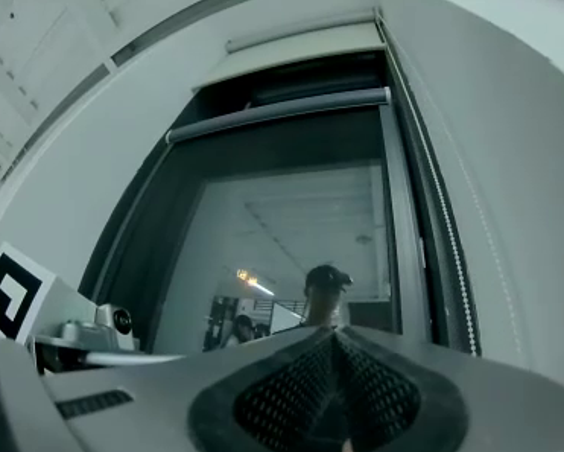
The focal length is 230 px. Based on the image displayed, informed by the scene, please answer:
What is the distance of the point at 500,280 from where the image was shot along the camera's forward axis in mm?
144

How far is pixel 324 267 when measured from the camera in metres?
0.36

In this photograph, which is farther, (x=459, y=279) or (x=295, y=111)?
(x=295, y=111)

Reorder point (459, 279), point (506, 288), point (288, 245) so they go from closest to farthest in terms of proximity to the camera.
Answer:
point (506, 288), point (459, 279), point (288, 245)

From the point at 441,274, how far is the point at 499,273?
0.08 m

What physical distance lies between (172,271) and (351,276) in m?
0.37

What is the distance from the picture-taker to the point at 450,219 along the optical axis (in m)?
0.25

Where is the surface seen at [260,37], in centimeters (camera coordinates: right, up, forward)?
(-14.2, 89.2, 91.6)

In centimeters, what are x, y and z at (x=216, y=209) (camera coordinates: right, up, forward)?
(-14.8, 3.6, 52.3)

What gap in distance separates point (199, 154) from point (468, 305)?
27.50 inches

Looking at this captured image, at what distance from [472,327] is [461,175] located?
179 millimetres

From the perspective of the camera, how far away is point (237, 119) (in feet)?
2.00

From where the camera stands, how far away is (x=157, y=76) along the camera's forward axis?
0.69 metres

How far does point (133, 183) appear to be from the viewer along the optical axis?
0.64m

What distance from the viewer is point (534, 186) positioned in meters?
0.09

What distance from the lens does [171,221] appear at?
0.56 meters

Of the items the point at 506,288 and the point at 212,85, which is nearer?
the point at 506,288

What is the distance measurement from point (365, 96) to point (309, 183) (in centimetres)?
27.1

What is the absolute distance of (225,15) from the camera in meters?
0.89

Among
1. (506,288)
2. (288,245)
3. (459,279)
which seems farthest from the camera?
(288,245)

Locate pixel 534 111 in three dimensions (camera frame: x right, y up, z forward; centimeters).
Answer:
(14.8, 6.8, 7.6)

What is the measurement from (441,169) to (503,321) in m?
0.24
